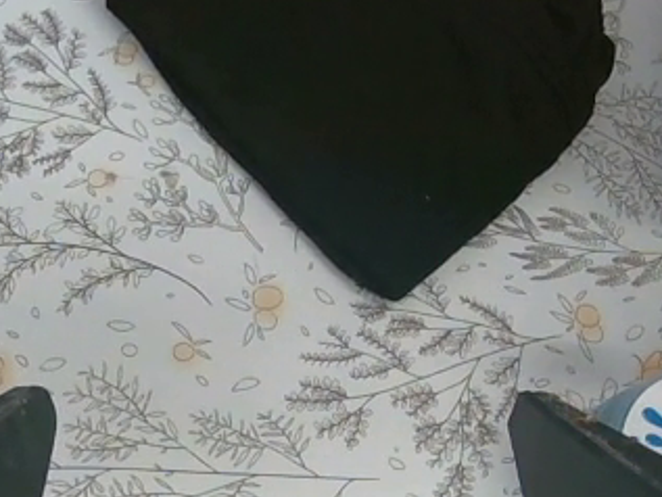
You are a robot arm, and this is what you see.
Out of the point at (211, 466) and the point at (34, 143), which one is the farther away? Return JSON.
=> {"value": "point at (34, 143)"}
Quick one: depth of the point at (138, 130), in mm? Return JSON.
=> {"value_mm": 376}
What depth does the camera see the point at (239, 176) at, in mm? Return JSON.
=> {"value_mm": 371}
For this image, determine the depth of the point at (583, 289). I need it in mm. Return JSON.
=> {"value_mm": 364}
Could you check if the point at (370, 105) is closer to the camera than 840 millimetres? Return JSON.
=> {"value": true}
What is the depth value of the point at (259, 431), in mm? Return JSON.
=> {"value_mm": 327}
